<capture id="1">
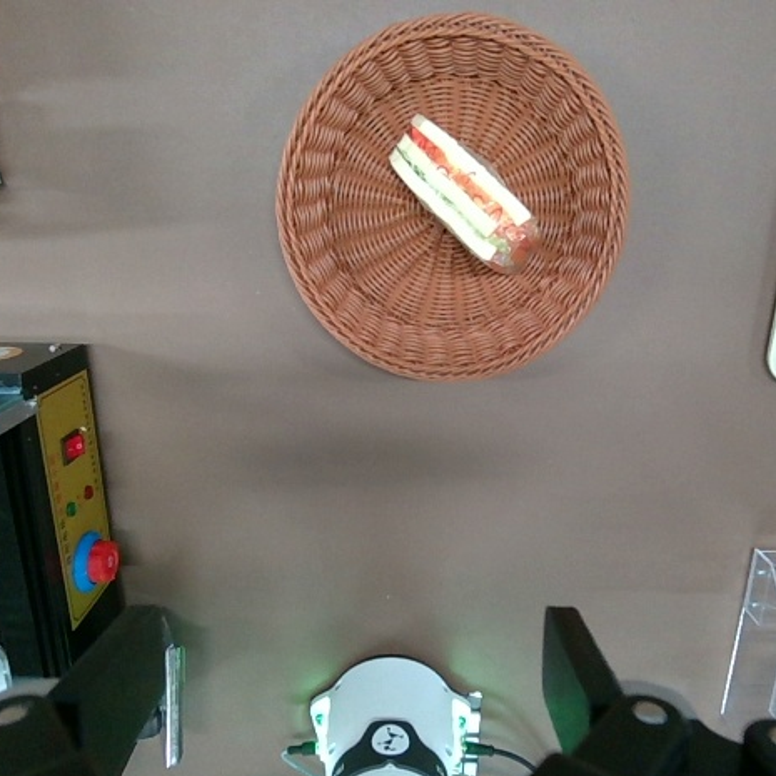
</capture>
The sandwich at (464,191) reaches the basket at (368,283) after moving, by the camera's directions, 8.0 cm left, 4.9 cm down and 10.6 cm forward.
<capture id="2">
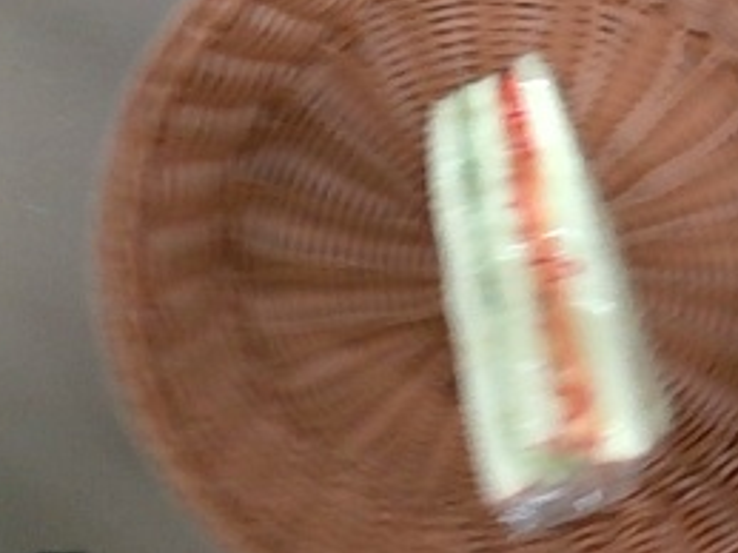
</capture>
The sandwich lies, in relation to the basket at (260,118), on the right side of it in the image.
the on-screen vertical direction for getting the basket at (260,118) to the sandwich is down
